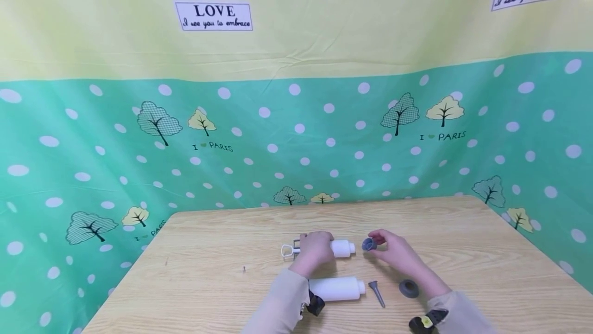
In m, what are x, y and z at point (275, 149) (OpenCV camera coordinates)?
(-0.064, -0.051, 0.557)

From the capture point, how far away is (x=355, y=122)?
545 millimetres

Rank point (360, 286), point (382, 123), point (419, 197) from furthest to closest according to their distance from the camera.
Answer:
1. point (419, 197)
2. point (382, 123)
3. point (360, 286)

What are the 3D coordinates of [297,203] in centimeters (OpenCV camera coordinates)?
(-0.7, 13.4, 71.5)

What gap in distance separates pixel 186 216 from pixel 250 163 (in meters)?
0.32

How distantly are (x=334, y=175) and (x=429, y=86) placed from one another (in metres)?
0.34

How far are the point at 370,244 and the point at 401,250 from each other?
0.09 m

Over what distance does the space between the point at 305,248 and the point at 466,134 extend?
52.1 cm

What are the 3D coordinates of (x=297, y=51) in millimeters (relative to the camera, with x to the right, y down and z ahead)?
(-5, -267, 451)

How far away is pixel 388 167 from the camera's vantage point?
2.057 feet

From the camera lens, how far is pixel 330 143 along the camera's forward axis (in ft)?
1.90

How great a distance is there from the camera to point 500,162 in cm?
58.5

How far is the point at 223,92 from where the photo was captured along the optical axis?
18.73 inches

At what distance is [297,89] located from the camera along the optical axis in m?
0.50

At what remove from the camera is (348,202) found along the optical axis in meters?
0.70

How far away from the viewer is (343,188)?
654 mm

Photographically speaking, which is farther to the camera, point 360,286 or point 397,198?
point 397,198

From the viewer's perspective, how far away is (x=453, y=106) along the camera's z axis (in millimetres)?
524

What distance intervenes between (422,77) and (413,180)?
31.3 cm

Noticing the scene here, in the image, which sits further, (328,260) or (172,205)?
(172,205)

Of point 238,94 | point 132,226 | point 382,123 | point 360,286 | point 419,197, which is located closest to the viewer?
point 360,286

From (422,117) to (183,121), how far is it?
24.26 inches

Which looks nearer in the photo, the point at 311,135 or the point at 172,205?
the point at 311,135
